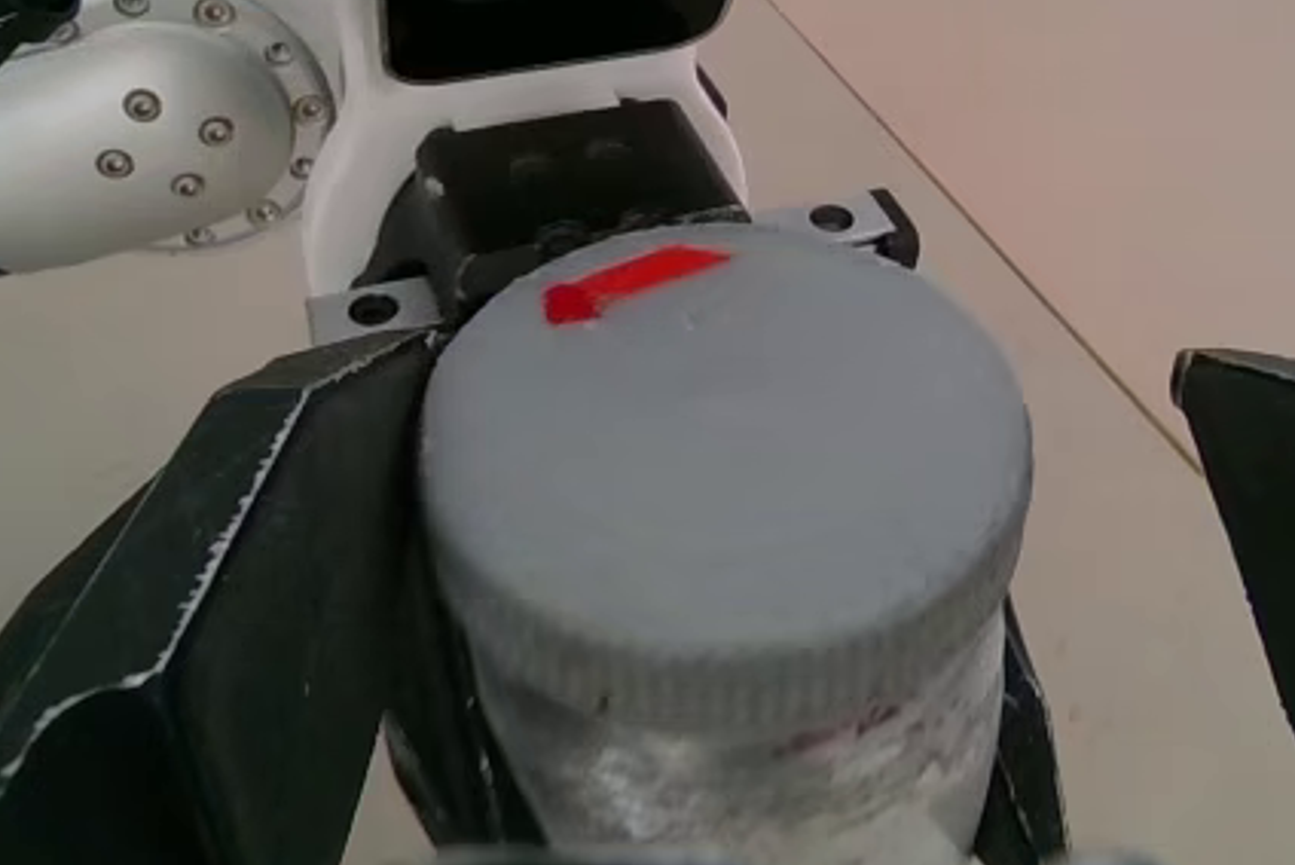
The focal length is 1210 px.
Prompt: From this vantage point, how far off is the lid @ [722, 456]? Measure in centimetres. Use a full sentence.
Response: From where the picture was taken, the lid @ [722, 456] is about 8.7 cm away.

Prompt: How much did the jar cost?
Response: Can't tell from the photo.

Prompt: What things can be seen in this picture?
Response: There is a jar with a grey lid and a red mark on it, black gripper fingers, white and silver robot parts with screws, and a pale surface with a thin dark line.

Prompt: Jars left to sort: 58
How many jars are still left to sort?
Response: There are 58 jars left to sort.

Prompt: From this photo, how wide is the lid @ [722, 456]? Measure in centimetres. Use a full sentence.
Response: Edge to edge, the lid @ [722, 456] spans 4.5 cm.

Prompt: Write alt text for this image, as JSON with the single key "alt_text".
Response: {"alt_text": "A close view of a grey-lidded jar with a red mark on top, between black robot gripper fingers."}

